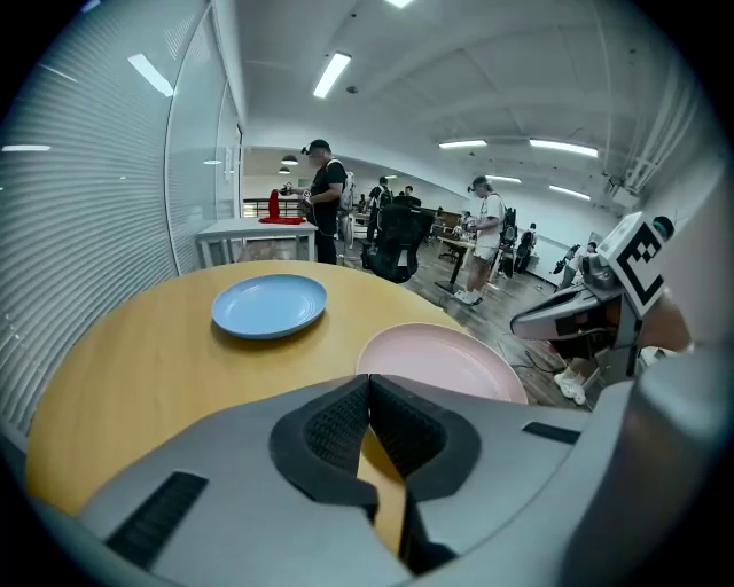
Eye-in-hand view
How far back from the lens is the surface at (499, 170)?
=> It's roughly 4828 millimetres from the lens.
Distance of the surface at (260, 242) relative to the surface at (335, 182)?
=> Estimated: 3247 millimetres.
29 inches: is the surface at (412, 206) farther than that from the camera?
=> Yep
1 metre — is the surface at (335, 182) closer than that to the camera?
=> Nope
